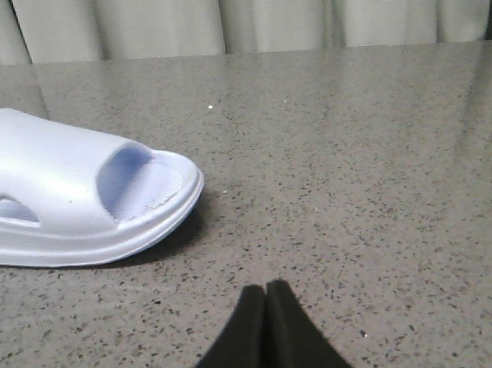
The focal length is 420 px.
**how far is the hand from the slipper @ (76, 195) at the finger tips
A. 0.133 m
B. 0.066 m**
A.

